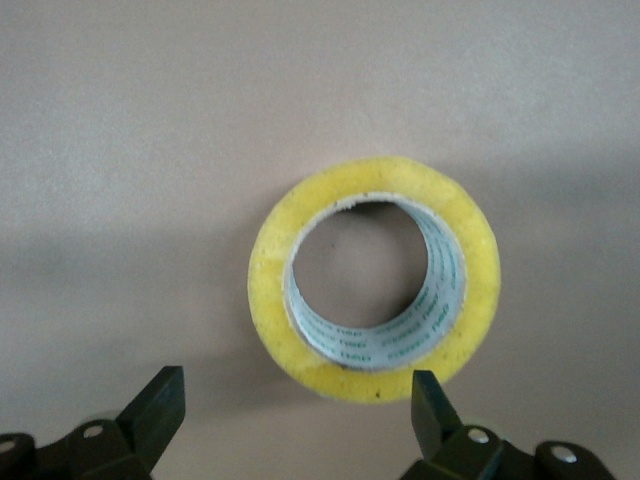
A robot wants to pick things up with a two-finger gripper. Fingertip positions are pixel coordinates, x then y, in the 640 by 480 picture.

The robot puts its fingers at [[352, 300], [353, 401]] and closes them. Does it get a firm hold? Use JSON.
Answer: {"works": true}

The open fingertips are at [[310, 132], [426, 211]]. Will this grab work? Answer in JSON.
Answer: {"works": false, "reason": "finger_hits_object"}

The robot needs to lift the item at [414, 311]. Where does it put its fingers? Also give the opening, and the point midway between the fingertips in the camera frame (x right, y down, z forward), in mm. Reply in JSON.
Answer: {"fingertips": [[407, 245], [479, 198]], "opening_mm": 43, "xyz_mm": [60, -11, 194]}

